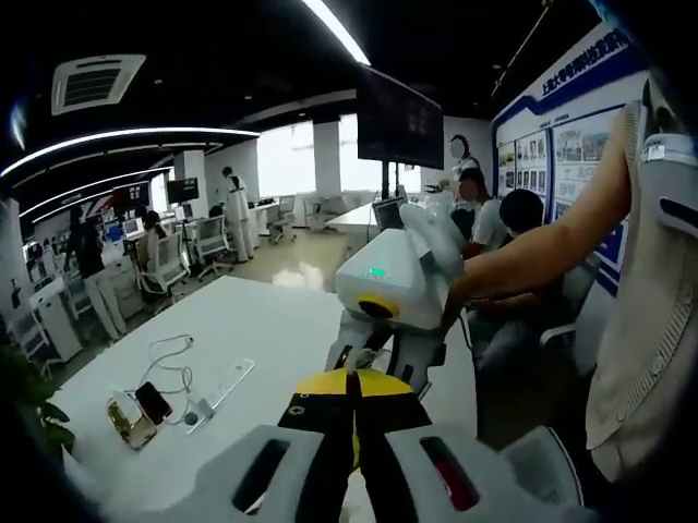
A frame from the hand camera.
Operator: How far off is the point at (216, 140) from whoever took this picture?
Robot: 4.98 m
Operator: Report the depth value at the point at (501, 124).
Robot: 3.00 m
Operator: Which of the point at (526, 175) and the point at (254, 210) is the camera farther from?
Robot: the point at (254, 210)
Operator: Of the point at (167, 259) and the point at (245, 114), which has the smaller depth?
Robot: the point at (167, 259)
